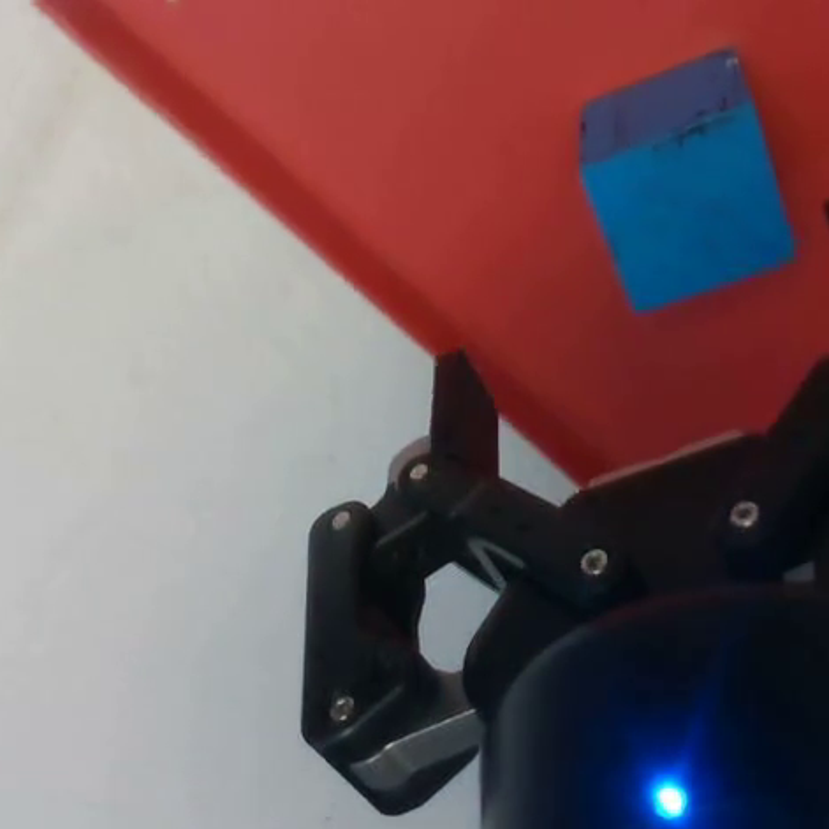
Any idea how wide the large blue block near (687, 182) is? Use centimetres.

approximately 4.9 cm

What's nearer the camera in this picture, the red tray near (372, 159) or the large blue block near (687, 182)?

the large blue block

